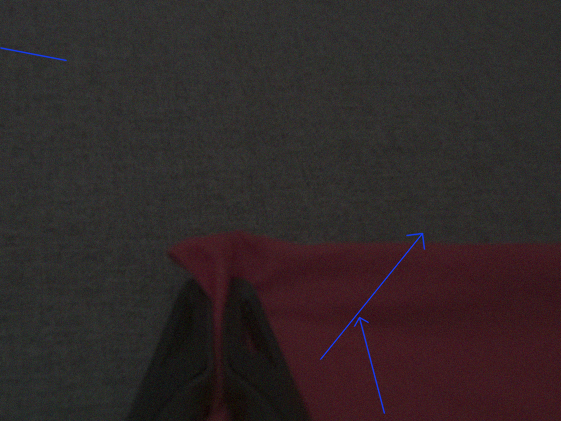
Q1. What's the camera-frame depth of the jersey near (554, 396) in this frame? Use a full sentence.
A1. The picture puts the jersey near (554, 396) at a depth of 0.108 m.

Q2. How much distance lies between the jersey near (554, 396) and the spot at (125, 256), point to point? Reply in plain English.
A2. Straight-line distance, the jersey near (554, 396) to the spot at (125, 256): 0.097 m.

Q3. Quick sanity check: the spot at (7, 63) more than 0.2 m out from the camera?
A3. no

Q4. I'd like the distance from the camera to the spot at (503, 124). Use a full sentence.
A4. The picture puts the spot at (503, 124) at a depth of 0.158 m.

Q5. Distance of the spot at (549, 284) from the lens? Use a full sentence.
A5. The spot at (549, 284) is at a depth of 0.123 m.

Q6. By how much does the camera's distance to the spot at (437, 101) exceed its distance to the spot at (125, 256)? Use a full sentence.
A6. Seen from the camera, the spot at (437, 101) lies further off than the spot at (125, 256) by about 0.058 m.

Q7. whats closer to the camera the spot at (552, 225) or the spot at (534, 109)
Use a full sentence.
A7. Comparing how far the spot at (552, 225) and the spot at (534, 109) are from the camera, the nearer is the spot at (552, 225).

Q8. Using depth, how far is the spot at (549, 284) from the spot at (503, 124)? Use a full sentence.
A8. Taking depth into account, the spot at (549, 284) and the spot at (503, 124) are 0.056 m apart.

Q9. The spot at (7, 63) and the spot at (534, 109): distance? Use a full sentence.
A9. The straight-line distance between the spot at (7, 63) and the spot at (534, 109) is 0.158 m.

